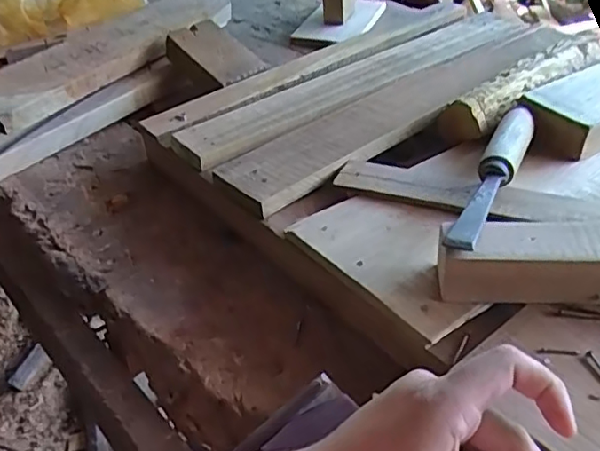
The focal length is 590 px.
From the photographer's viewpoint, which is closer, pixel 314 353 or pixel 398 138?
pixel 314 353

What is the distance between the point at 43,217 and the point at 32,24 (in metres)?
0.38

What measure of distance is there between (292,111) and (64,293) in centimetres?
27.3

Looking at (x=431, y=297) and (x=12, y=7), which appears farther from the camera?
(x=12, y=7)

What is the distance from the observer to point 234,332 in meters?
0.45

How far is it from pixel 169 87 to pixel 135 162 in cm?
12.5

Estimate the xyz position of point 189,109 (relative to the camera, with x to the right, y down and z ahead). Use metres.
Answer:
(-0.117, -0.123, 0.631)

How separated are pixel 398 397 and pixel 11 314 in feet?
4.34

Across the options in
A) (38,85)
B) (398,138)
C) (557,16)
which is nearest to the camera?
(398,138)

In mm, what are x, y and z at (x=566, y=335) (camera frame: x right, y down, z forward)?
(162, 67, 362)

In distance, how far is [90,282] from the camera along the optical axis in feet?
1.64

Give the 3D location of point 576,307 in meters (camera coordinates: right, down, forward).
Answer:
(0.175, 0.052, 0.376)

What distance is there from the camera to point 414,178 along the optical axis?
499 mm

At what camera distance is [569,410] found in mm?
273

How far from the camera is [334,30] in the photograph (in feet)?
2.69

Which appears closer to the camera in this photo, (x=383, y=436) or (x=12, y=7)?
(x=383, y=436)

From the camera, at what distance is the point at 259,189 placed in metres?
0.50

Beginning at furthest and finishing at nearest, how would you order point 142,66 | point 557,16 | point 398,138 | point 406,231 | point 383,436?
point 557,16
point 142,66
point 398,138
point 406,231
point 383,436

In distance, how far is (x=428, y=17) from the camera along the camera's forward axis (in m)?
0.76

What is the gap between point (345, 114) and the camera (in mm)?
576

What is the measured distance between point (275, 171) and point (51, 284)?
8.54 inches

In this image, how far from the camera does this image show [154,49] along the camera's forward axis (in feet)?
2.35

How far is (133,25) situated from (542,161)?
1.732 feet
